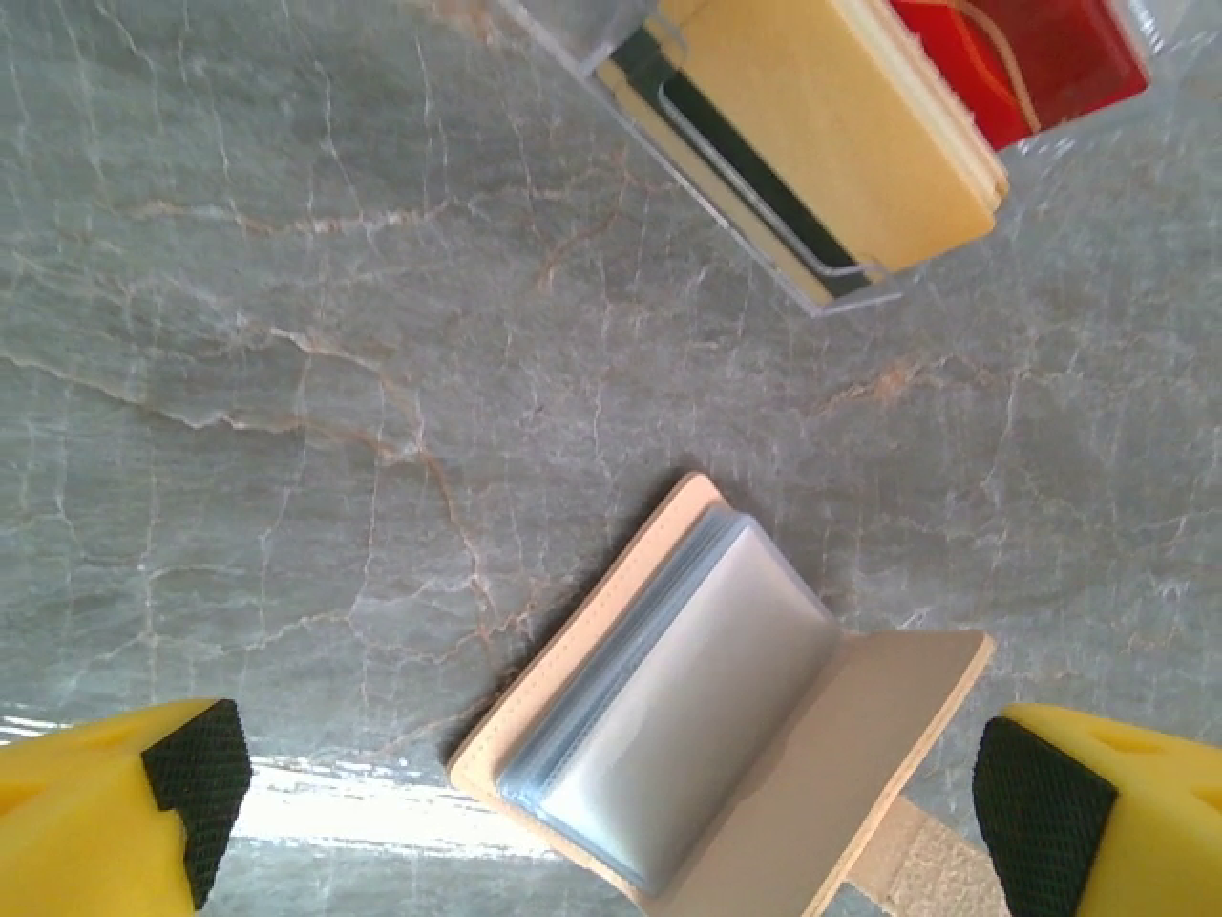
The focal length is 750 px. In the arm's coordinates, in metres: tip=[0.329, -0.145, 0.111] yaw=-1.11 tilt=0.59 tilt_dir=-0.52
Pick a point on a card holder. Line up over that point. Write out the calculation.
Card holder: pixel (642, 746)
Where the gripper would land: (411, 557)
Gap right in the picture ≈ 0.060 m
Gap up in the picture ≈ -0.060 m
Picture right, in the arm's axes = (cos(yaw), sin(yaw)) = (cos(-1.11), sin(-1.11)) = (0.445, -0.896)
Picture up, in the arm's axes = (-sin(yaw), cos(yaw)) = (0.896, 0.445)
Move = gap right * picture right + gap up * picture up = 0.060 * (0.445, -0.896) + (-0.060) * (0.896, 0.445) = (-0.027, -0.080) m
Target = tip + move = (0.329, -0.145) + (-0.027, -0.080) = (0.302, -0.225) m
Length of the move = sqrt((-0.027)^2 + (-0.080)^2) = 0.084 m
Lined up already (within 0.02 m)? 0.084 >= 0.02, so no
